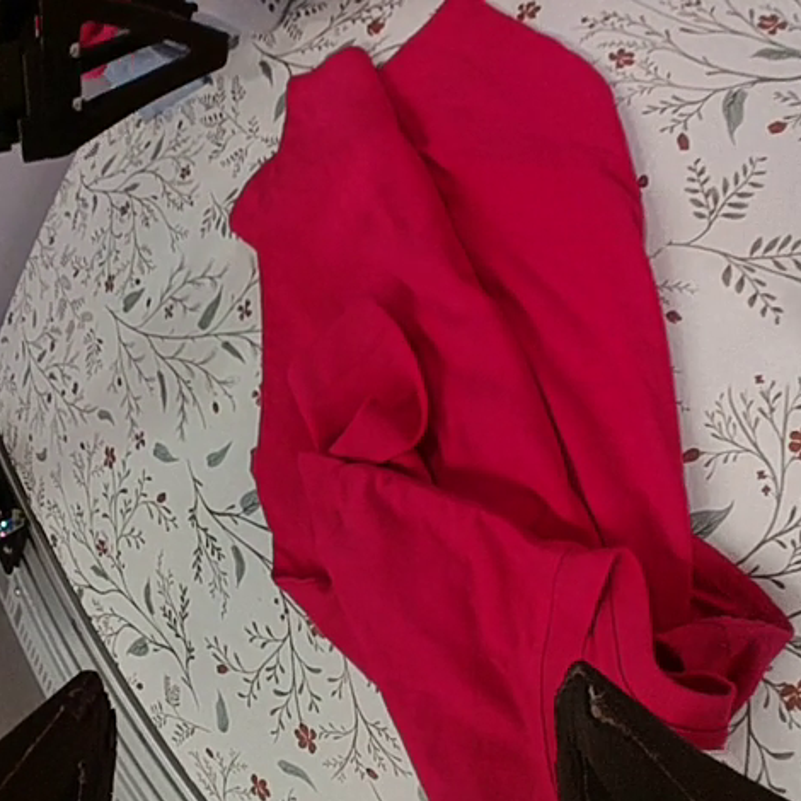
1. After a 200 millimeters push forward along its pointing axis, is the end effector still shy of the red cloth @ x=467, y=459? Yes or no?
no
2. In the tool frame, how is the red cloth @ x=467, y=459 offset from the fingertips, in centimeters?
right: 6.3 centimeters, down: 4.2 centimeters, forward: 15.7 centimeters
